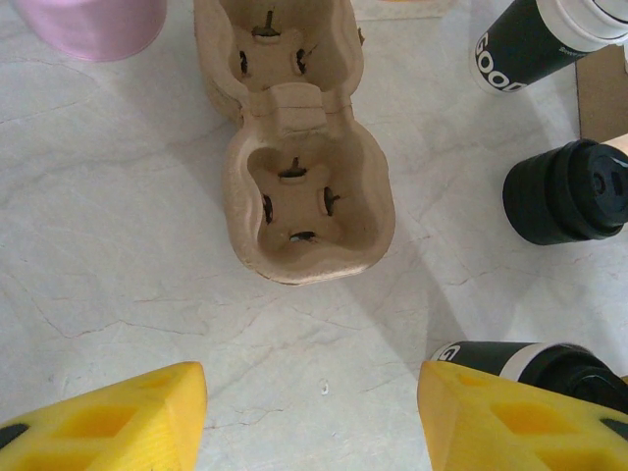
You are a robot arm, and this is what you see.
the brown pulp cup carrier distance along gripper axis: 19.5 centimeters.
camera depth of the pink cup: 26.0 centimeters.
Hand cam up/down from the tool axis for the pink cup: Up.
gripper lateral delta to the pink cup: Left 14.8 centimeters.
